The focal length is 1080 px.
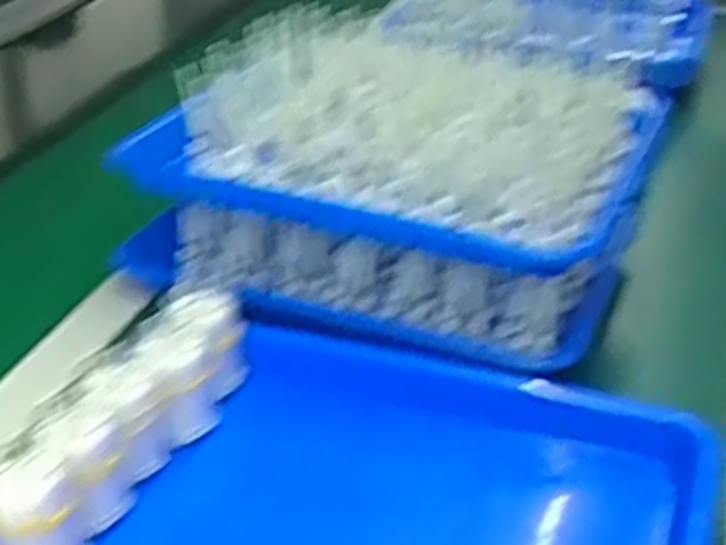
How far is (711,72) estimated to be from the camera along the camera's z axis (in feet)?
3.847

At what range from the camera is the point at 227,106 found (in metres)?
0.755

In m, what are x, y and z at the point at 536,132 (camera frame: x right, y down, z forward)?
(0.113, -0.091, 0.708)

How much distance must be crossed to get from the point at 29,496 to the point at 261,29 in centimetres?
43.1

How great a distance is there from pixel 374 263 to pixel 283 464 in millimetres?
178

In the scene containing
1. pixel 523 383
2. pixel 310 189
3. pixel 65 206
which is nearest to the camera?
pixel 523 383

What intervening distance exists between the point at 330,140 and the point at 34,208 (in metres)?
0.424

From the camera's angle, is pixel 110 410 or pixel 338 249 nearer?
pixel 110 410

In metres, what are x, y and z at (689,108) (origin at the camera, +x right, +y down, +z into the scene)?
(0.316, -0.159, 1.055)

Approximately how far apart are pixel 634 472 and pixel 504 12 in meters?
0.685

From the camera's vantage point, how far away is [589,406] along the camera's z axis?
0.598 meters

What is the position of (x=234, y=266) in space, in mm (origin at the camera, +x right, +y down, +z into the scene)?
(-89, -4, 741)

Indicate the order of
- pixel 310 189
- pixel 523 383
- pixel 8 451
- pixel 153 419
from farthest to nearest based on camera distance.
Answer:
pixel 310 189
pixel 523 383
pixel 153 419
pixel 8 451

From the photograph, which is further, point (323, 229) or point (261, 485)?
point (323, 229)

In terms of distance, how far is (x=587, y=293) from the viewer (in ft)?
2.408

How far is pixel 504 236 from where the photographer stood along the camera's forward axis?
2.090 feet

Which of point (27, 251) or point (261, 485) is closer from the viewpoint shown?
point (261, 485)

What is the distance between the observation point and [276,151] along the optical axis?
0.713m

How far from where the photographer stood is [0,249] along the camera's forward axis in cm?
103.9

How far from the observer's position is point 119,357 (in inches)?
22.11

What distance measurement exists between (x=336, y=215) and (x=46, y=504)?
276 millimetres

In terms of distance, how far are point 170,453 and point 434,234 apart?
0.666 feet

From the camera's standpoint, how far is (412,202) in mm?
692
